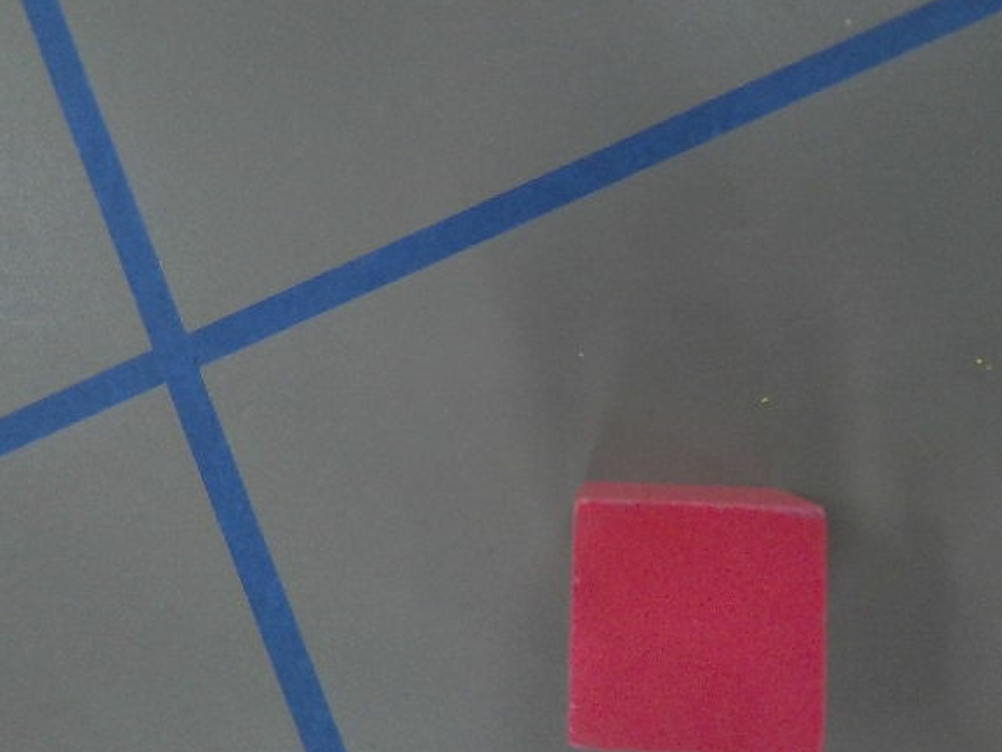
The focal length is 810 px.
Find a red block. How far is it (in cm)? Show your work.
Location: (700, 580)
Endpoints: (571, 616), (823, 625)
Apparent size = sqrt((823 - 571)**2 + (625 - 616)**2) = 252 px
Physical size ~ 5.0 cm
Distance = focal length * physical size / apparent size = 810 * 5.0 / 252 = 16.1 cm
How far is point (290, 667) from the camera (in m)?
0.217
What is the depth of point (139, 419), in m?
0.224
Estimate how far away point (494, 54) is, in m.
0.225
